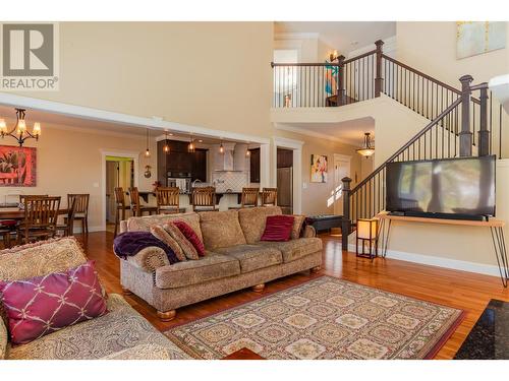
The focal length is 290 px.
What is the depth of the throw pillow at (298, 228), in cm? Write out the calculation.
Endpoints: (299, 214), (296, 238)
Actual size ≈ 33.8 cm
Apparent size = sqrt((299 - 296)^2 + (238 - 214)^2) = 24 px
Depth = focal length * actual size / apparent size = 290 * 33.8 / 24 = 408.4 cm
